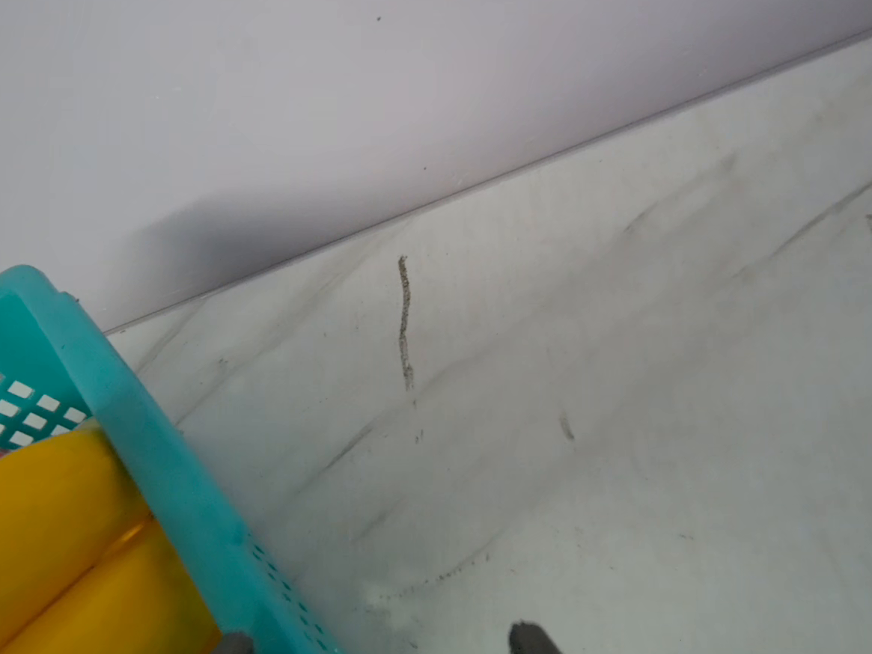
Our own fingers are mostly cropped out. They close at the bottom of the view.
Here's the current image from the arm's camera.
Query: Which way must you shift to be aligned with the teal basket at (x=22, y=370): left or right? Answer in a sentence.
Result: Relative to the end effector, the teal basket at (x=22, y=370) falls on the left.
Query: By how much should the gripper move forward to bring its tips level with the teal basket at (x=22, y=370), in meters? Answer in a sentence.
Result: Projected onto the approach axis, the distance from the fingertips to the teal basket at (x=22, y=370) comes to 0.146 m.
